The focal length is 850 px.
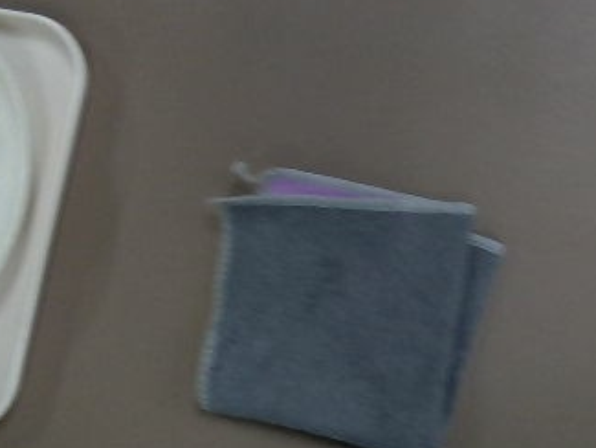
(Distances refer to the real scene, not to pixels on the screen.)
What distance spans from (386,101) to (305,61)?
0.153 feet

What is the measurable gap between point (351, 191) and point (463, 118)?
6.7 centimetres

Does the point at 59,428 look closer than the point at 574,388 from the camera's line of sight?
No

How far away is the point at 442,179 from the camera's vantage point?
0.421 metres

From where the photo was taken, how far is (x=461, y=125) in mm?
424

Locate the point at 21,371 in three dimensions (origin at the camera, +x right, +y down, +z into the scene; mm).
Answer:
(-140, 75, 443)

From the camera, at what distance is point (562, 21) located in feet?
1.386

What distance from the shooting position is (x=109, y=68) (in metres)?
0.460

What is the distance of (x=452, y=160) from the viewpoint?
1.383 feet

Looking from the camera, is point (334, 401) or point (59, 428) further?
point (59, 428)

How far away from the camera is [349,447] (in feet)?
1.346

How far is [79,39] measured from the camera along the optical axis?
18.30 inches

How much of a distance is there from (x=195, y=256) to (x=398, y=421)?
132mm

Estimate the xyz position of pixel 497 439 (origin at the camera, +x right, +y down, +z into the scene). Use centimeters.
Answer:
(9.7, 10.4, 39.8)

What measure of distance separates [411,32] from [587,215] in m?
0.128

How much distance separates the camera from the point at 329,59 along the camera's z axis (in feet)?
1.445

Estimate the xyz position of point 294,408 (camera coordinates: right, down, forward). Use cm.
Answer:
(-0.2, 9.0, 41.2)

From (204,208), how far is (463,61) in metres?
0.150

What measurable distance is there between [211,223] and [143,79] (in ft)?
0.273

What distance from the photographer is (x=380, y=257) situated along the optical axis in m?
0.412

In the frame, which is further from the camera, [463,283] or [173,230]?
[173,230]
